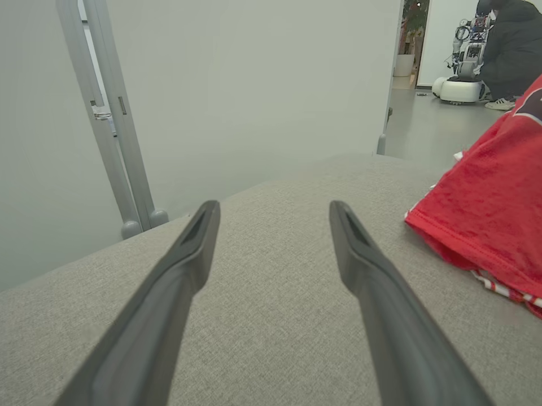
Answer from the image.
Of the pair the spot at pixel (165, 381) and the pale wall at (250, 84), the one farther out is the pale wall at (250, 84).
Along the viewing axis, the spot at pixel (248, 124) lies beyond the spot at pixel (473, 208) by 48.8 centimetres.
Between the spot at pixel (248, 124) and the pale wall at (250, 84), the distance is 10.4 centimetres.
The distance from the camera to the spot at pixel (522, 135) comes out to 25.0 centimetres.
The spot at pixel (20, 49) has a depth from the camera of 39.8 centimetres.
